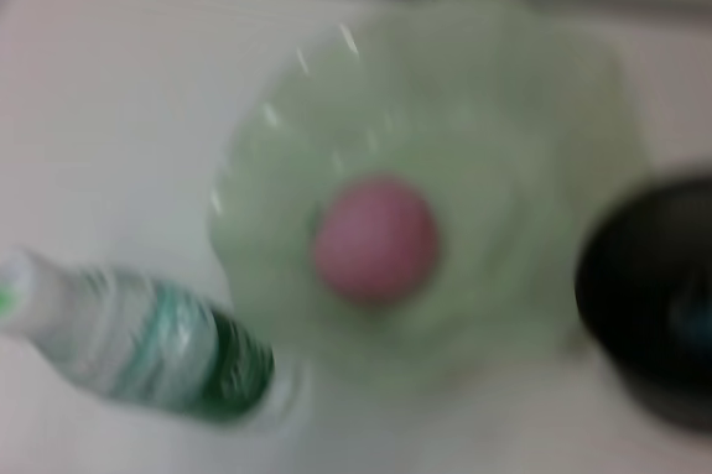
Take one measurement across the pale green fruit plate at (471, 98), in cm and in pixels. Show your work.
True size ≈ 20.1 cm
Opposite edges: (340, 369), (510, 2)
Size in the image = √((510 - 340)² + (369 - 2)²) = 404 px
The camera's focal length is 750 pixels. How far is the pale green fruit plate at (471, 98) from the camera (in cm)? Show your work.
Depth = focal length · true size / size in the image = 750 · 20.1 / 404 = 37.3 cm
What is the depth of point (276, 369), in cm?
39.9
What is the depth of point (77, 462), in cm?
44.6
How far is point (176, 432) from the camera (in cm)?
42.0
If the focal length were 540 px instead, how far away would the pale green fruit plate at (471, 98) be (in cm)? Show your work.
Depth = focal length · true size / size in the image = 540 · 20.1 / 404 = 26.9 cm
